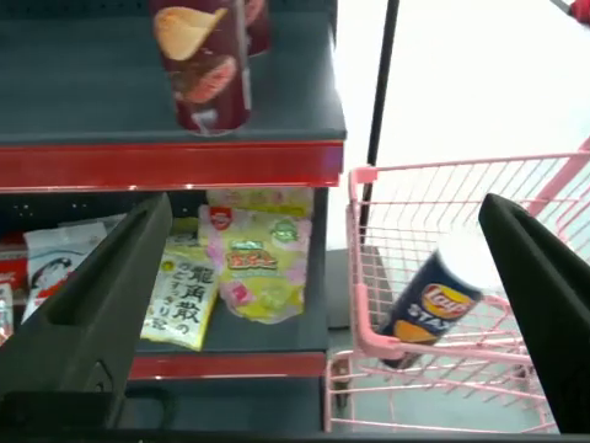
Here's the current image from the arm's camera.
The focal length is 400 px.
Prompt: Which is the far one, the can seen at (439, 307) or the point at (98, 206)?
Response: My answer is the point at (98, 206).

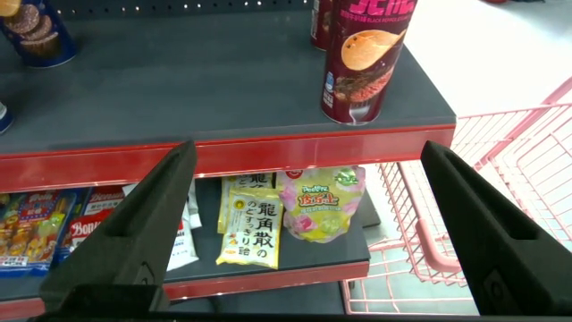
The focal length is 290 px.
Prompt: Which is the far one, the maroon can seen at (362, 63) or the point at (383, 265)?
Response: My answer is the point at (383, 265).

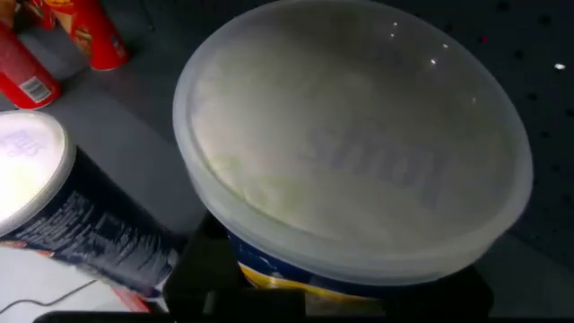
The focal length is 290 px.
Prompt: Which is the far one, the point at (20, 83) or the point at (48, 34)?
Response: My answer is the point at (48, 34).

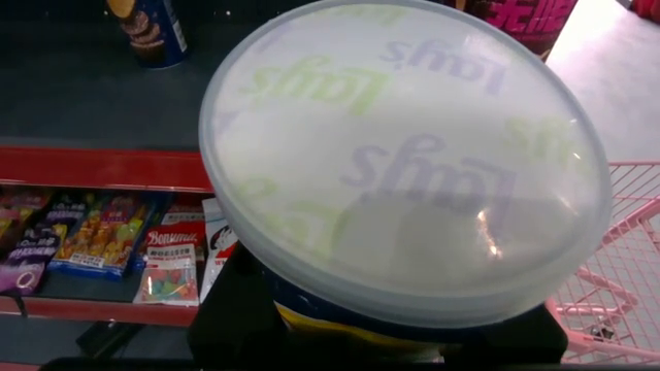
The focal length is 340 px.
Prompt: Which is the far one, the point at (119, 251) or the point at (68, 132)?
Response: My answer is the point at (119, 251).

